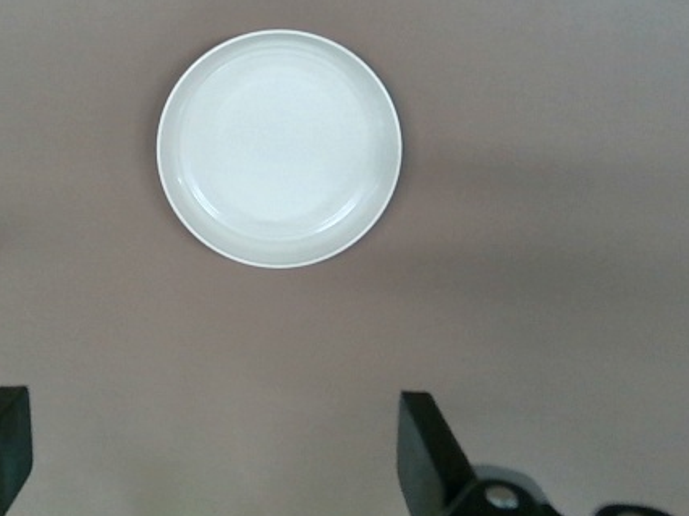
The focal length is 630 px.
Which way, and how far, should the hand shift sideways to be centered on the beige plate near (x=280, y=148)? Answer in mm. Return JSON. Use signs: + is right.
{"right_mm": 31}
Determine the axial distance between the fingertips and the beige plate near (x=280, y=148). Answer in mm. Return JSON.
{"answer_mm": 371}
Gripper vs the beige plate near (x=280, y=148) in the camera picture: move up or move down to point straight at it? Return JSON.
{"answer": "up"}
